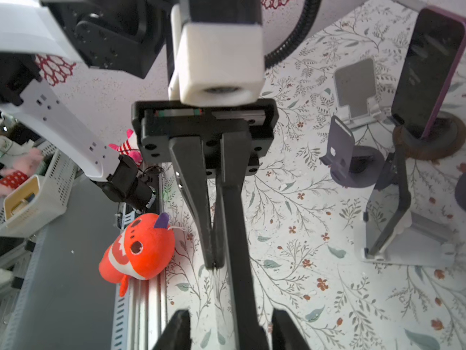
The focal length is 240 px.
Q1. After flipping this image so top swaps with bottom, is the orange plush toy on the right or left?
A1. Left.

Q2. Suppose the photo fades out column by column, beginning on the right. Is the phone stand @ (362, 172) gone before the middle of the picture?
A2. Yes.

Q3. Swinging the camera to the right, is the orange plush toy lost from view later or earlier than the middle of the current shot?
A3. Earlier.

